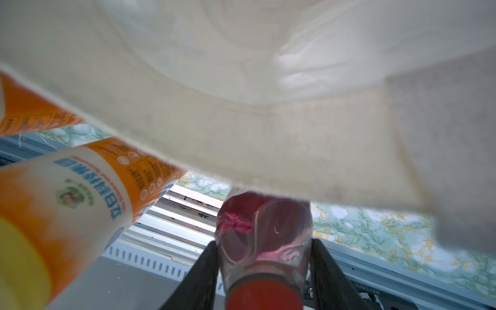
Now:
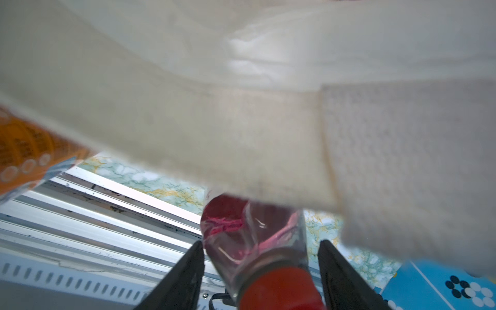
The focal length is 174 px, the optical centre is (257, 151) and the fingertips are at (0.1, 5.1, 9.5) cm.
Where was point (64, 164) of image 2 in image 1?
[169, 184]
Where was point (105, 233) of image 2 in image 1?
[197, 235]
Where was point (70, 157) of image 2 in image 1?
[172, 178]
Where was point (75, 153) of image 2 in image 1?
[174, 175]
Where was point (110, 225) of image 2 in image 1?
[200, 228]
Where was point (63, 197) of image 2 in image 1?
[168, 207]
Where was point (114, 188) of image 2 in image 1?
[198, 198]
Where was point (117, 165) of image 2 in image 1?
[199, 179]
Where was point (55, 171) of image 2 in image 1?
[165, 190]
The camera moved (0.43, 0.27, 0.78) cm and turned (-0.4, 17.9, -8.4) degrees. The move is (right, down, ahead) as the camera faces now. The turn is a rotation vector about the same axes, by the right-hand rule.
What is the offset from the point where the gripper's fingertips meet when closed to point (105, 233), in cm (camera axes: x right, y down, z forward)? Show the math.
Same point in image 1: (197, 235)
Lens distortion: small
Corrected for the turn = (197, 235) rotated by (0.4, -17.9, 8.4) degrees = (112, 234)
Disparity in x = 112 - 105 = 7 px, too small to triangulate
Estimated depth ≈ 22.5 cm
Right of the camera ≈ -19.9 cm
Down from the camera ≈ 9.9 cm
From the fingertips = (right, down, depth) - fingertips = (-19.9, 9.9, 22.5) - (0.1, 5.1, 9.5) = (-20.0, 4.8, 13.0) cm
Between the fingers? no
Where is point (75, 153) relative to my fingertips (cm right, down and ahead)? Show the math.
Same point in image 1: (174, 175)
Lens distortion: small, but non-square pixels can throw off triangulation
Estimated depth ≈ 10.5 cm
Right of the camera = (x - centre x) · depth / focal length = (75 - 257) · 10.5 / 174 = -11.0 cm
Down from the camera = (y - centre y) · depth / focal length = (153 - 151) · 10.5 / 174 = 0.1 cm
From the fingertips = (right, down, depth) - fingertips = (-11.0, 0.1, 10.5) - (0.1, 5.1, 9.5) = (-11.1, -5.0, 1.0) cm
Between the fingers? no
